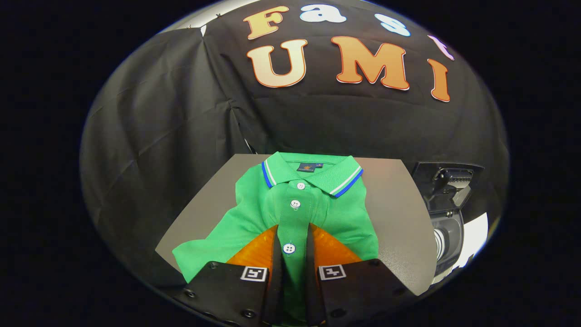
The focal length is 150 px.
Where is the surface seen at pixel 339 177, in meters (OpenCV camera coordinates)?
(0.059, 0.012, 0.188)

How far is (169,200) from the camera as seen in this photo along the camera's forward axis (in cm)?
60.2

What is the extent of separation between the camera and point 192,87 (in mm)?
571

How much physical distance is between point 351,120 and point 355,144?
0.170 m

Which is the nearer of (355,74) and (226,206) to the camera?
(226,206)

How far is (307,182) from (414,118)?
33.08 inches

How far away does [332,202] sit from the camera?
17.1cm

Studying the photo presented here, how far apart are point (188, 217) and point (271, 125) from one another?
82.7 centimetres

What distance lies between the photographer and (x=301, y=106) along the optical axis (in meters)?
0.761

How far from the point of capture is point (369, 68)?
0.494 m

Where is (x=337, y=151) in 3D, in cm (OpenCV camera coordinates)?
(26.8, -13.0, 89.8)

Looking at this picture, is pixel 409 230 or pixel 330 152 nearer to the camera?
pixel 409 230

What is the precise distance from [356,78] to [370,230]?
768 mm

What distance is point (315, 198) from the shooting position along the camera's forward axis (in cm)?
16.7

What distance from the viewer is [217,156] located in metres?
0.835

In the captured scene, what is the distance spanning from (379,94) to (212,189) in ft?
2.735

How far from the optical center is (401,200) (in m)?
0.175

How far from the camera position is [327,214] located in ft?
0.521

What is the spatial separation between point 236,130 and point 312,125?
483mm

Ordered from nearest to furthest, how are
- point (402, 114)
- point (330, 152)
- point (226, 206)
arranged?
point (226, 206) → point (402, 114) → point (330, 152)

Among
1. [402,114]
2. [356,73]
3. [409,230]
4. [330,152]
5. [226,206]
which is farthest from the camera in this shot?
[330,152]

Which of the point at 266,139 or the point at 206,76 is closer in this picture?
the point at 206,76

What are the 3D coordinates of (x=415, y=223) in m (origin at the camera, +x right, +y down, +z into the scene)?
(0.161, 0.082, 0.136)
